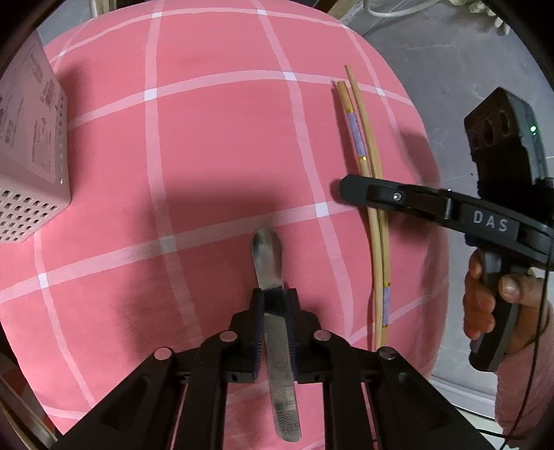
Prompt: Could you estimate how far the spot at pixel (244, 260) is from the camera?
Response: Approximately 13.2 cm.

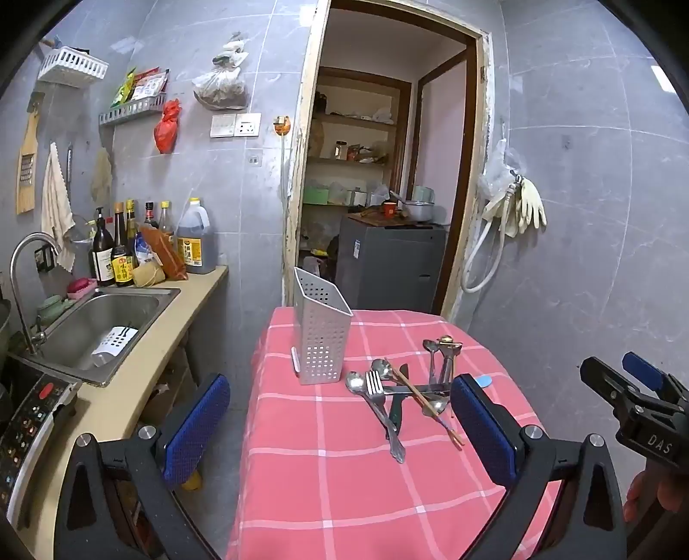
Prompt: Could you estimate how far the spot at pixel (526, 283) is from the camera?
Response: Approximately 80.9 cm.

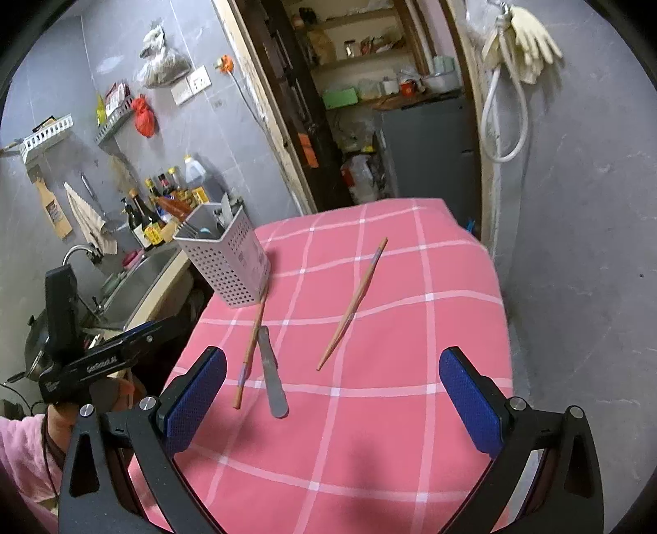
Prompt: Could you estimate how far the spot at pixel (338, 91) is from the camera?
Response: Approximately 148.5 cm.

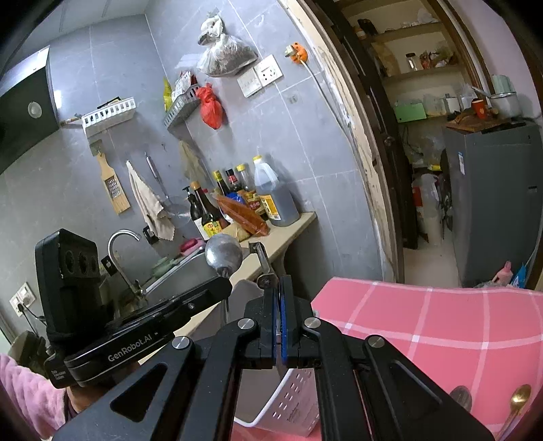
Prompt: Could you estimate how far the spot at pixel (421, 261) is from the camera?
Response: Approximately 116.5 cm.

